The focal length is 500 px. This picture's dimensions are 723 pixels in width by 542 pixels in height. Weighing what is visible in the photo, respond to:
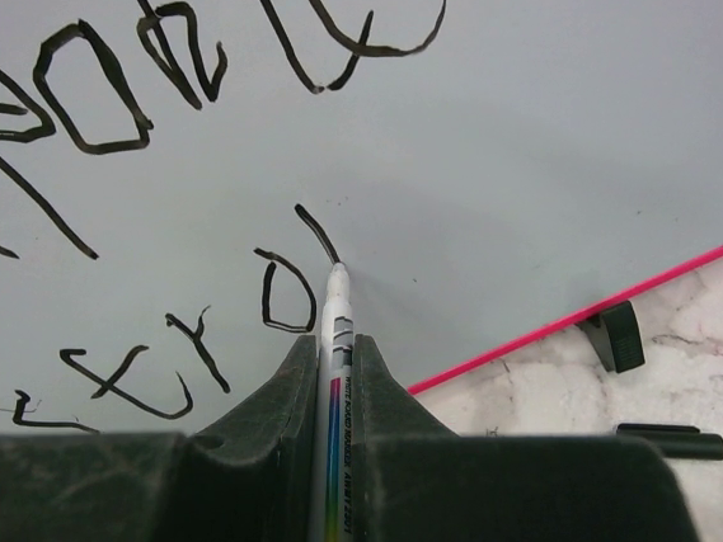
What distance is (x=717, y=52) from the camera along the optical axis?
171 mm

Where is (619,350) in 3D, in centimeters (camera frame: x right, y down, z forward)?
(10.9, 3.4, 20.8)

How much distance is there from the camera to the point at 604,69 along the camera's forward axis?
16.8 centimetres

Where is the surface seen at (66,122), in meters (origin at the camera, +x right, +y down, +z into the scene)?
(-0.090, -0.045, 0.152)

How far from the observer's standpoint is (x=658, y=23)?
0.163m

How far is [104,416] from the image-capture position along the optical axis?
0.213m

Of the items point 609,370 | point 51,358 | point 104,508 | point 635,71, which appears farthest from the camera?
point 609,370

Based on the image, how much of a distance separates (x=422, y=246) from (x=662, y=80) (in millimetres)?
101

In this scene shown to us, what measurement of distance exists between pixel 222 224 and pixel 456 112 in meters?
0.089

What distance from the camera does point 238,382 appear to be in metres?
0.214

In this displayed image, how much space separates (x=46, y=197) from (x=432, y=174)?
13.0cm

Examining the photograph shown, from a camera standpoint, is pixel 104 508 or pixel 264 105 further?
pixel 264 105

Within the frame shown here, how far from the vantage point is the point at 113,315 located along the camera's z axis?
188 millimetres

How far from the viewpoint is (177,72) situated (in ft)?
0.491

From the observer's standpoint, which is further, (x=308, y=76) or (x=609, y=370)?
(x=609, y=370)

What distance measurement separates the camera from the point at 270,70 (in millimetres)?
153

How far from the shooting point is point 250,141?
0.163 m

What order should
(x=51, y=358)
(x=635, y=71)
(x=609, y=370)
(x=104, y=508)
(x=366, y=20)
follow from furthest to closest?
(x=609, y=370) → (x=51, y=358) → (x=635, y=71) → (x=366, y=20) → (x=104, y=508)

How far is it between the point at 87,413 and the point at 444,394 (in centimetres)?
16.2

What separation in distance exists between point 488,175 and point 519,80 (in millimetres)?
33

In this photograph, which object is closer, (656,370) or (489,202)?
(489,202)

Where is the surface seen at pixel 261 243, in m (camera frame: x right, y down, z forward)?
(-0.036, -0.010, 0.182)

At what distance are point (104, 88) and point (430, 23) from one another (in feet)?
0.328
